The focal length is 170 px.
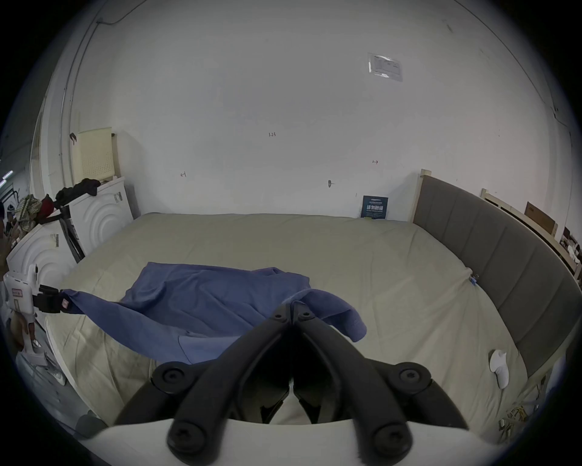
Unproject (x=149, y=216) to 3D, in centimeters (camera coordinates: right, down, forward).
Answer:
(-105.8, -12.8, 100.4)

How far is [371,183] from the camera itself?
37.53 inches

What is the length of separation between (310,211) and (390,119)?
767 mm

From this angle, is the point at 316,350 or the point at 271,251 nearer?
the point at 316,350

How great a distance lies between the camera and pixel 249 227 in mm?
846

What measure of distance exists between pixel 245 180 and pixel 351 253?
2.437 ft

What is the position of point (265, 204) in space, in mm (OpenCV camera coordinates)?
(-164, -182, 1063)

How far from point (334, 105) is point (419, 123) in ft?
1.837

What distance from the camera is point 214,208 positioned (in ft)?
3.611

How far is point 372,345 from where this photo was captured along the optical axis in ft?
1.029

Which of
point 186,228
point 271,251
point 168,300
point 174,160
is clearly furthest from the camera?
point 174,160

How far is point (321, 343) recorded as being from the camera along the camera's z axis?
6.7 centimetres

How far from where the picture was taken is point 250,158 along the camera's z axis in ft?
3.077

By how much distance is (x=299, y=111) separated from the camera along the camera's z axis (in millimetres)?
799

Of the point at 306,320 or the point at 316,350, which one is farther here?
the point at 306,320

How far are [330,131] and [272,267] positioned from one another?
79.1 cm

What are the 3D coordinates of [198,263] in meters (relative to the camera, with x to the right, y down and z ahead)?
(-0.347, 0.111, 0.576)

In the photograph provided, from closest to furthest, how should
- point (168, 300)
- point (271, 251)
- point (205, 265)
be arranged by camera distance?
point (168, 300), point (205, 265), point (271, 251)

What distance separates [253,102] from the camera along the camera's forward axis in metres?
0.782

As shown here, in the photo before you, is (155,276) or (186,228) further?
(186,228)

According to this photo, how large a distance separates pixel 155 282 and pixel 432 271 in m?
0.995

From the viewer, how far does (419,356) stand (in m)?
0.256

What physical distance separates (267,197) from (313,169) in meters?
0.326
